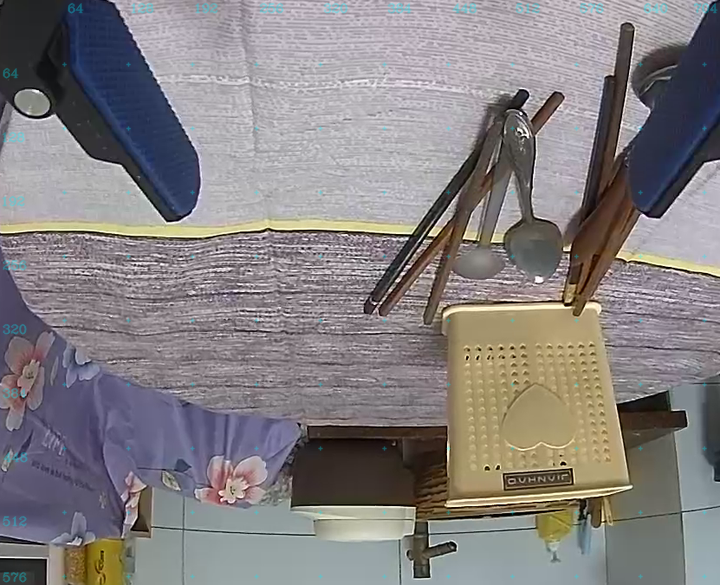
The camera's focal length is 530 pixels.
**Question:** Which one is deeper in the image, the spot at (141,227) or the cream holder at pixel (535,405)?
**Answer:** I think the cream holder at pixel (535,405).

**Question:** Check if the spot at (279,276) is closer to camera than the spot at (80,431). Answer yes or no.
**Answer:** Yes

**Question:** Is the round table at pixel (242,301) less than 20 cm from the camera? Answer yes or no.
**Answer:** No

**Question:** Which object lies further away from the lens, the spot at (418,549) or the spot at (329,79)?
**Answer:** The farther one is the spot at (418,549).

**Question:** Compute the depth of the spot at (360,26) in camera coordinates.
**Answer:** Around 18.9 cm.

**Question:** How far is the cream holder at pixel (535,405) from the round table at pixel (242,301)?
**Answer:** I'd say 23.8 cm.

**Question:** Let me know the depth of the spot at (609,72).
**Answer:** I'd say 20.1 cm.

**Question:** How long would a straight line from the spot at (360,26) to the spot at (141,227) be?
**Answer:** Roughly 18.9 cm.

